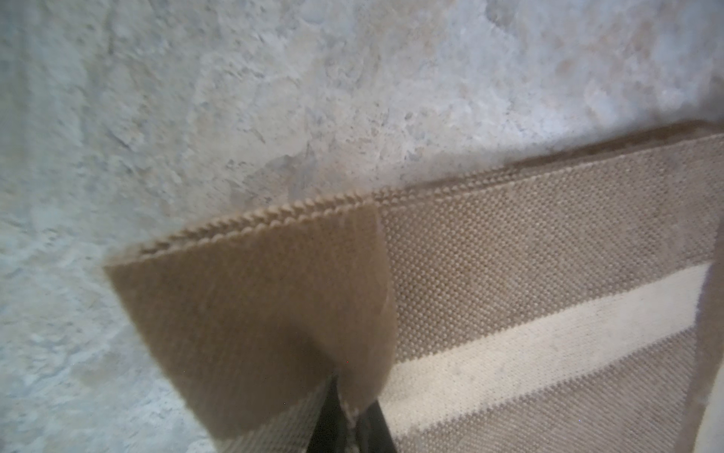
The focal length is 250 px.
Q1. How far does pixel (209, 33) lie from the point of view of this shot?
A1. Looks like 2.7 inches.

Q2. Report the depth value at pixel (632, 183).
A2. That's 3.8 inches.

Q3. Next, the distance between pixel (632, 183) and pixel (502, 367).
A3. 3.3 inches or so.

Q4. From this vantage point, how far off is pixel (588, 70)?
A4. That's 3.7 inches.

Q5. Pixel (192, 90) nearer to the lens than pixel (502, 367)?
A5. Yes.

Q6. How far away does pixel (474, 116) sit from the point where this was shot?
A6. 3.5 inches.

